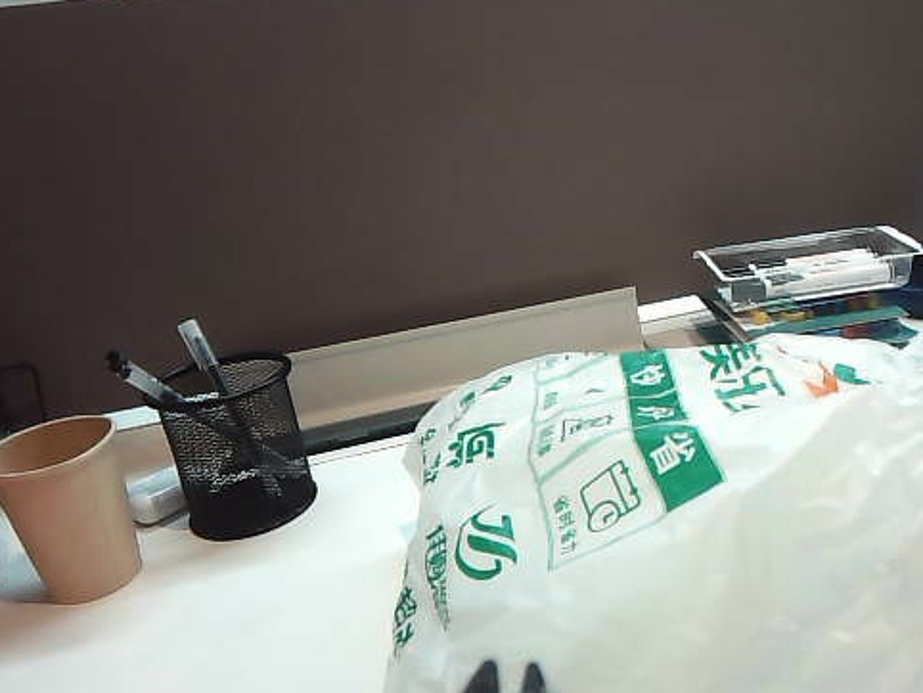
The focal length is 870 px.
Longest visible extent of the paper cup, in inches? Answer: 4.3 inches.
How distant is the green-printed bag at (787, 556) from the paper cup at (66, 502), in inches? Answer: 16.5 inches.
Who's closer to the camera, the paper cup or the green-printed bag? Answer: The green-printed bag.
